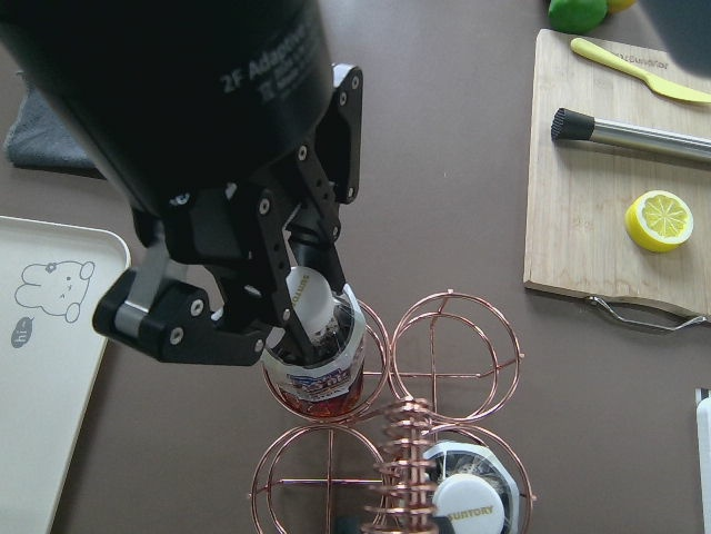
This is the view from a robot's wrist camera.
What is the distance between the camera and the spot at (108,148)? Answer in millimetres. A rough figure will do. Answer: 136
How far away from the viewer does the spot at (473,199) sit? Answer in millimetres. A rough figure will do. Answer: 538
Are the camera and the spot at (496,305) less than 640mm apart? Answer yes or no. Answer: yes
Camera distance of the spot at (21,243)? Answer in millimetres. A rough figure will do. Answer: 488
